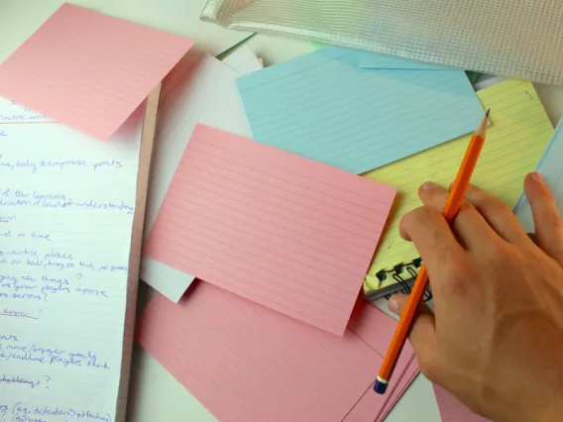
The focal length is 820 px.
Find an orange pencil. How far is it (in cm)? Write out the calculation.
Location: (423, 274)
Endpoints: (378, 391), (489, 110)
Size in the image = √((489 − 378)² + (391 − 110)²) = 302 px
Physical size ≈ 16.6 cm
Distance from the camera = focal length × physical size ÷ size in the image = 820 × 16.6 ÷ 302 = 45.1 cm
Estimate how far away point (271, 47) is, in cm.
58.7
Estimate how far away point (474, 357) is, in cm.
42.6
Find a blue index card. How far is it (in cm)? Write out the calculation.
Location: (356, 108)
Endpoints: (243, 104), (481, 114)
Size in the image = √((481 − 243)² + (114 − 104)²) = 238 px
Physical size ≈ 15.6 cm
Distance from the camera = focal length × physical size ÷ size in the image = 820 × 15.6 ÷ 238 = 53.7 cm
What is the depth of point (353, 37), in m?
0.55
